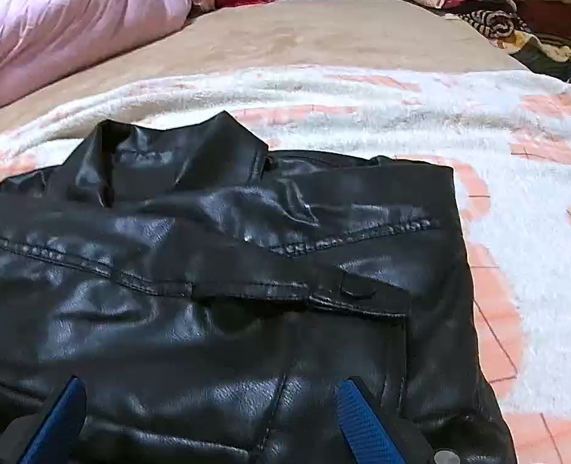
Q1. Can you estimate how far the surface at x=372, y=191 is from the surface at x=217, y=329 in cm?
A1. approx 13.2 centimeters

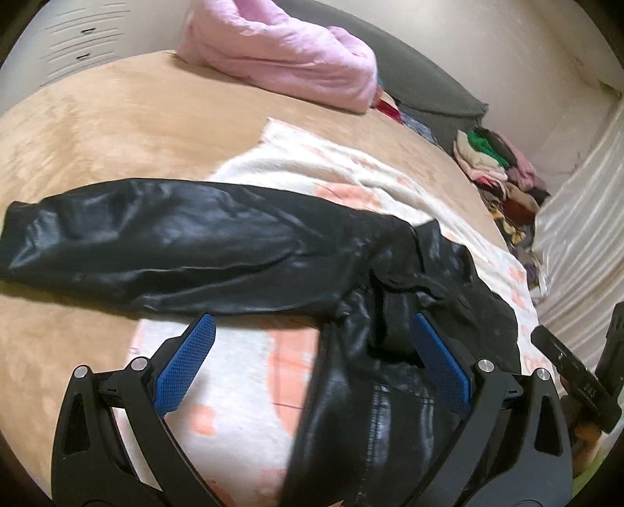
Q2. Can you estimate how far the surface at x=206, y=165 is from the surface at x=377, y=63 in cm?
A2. approx 180.1 centimeters

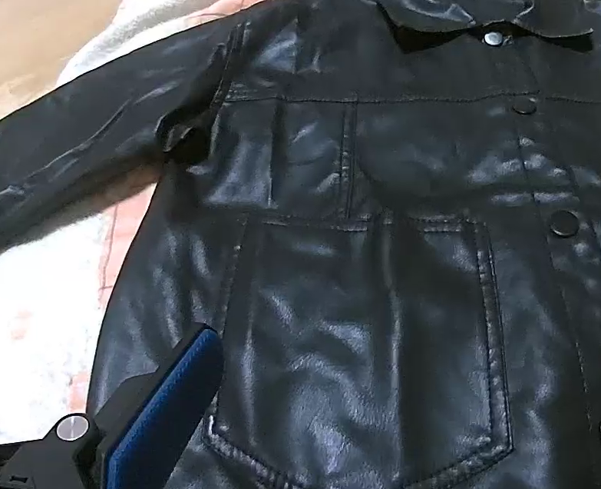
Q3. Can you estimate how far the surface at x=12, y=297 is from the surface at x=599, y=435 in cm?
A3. approx 34.0 centimeters

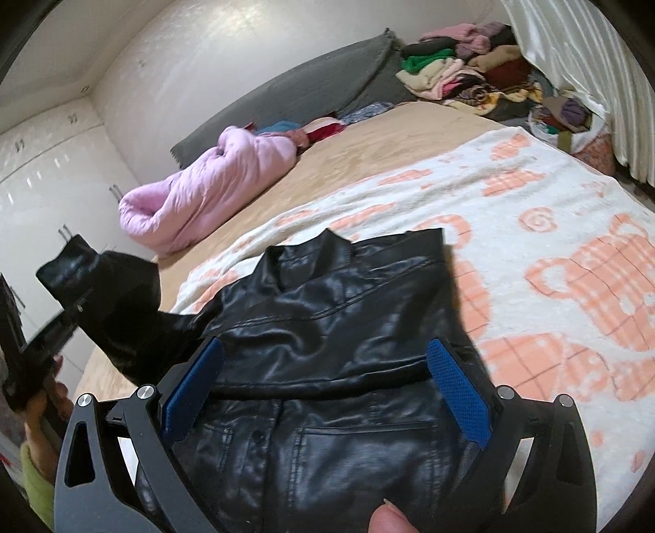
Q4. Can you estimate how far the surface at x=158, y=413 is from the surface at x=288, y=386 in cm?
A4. approx 21.4 centimeters

